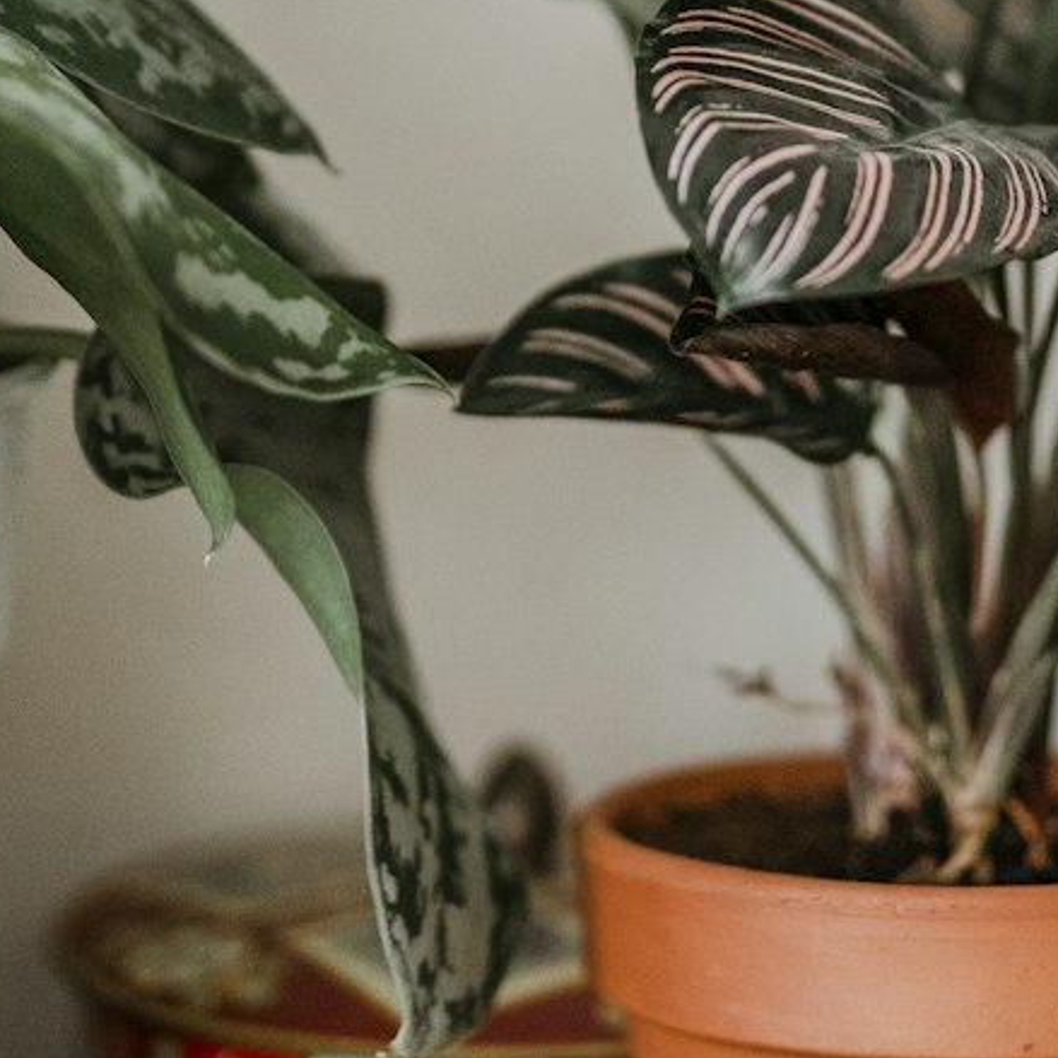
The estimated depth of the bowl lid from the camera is 93.4 cm.
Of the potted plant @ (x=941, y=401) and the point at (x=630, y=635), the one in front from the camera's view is the potted plant @ (x=941, y=401).
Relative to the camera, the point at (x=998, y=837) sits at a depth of 86.2 cm.
